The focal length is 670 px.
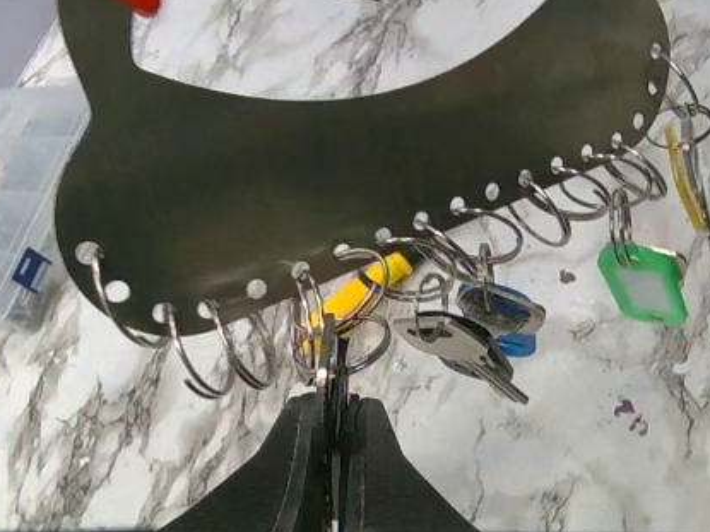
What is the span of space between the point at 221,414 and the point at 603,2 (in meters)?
0.322

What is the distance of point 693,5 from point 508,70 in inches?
13.67

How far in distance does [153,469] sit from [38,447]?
100 millimetres

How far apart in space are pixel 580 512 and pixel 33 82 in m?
0.627

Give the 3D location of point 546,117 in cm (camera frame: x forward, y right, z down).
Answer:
(16.1, 4.5, -3.5)

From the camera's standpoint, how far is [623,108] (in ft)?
0.562

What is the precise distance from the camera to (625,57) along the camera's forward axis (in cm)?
16.8

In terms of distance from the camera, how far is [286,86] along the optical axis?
0.530 meters

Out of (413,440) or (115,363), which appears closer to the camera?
(413,440)

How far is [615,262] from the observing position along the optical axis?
19.5 cm

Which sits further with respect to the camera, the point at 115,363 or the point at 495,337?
the point at 115,363

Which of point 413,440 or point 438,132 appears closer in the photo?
point 438,132

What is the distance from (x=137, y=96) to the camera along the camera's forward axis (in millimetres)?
117

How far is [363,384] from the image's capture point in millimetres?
382

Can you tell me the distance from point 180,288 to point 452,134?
67 mm

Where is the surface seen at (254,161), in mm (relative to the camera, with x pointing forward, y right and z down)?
(129, -19, -19)

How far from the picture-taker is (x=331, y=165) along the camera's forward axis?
137 millimetres

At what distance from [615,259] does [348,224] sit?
94 mm

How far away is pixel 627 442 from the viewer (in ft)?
1.032

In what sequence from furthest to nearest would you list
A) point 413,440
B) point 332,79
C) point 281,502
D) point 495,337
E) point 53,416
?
1. point 332,79
2. point 53,416
3. point 413,440
4. point 495,337
5. point 281,502

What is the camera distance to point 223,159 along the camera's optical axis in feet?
0.413

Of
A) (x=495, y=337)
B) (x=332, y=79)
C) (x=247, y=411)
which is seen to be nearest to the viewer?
(x=495, y=337)

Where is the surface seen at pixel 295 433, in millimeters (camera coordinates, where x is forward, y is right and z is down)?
(115, -10, 29)
